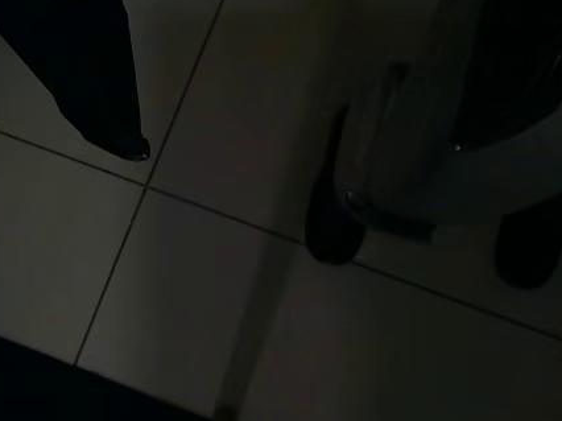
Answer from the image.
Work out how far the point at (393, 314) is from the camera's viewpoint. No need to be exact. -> 25 inches
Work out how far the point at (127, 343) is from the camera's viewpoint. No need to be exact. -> 25 inches
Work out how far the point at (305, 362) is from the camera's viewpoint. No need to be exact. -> 25 inches
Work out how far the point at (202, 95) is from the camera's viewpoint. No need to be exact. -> 26 inches
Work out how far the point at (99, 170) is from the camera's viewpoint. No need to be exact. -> 26 inches
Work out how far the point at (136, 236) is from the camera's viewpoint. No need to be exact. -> 25 inches
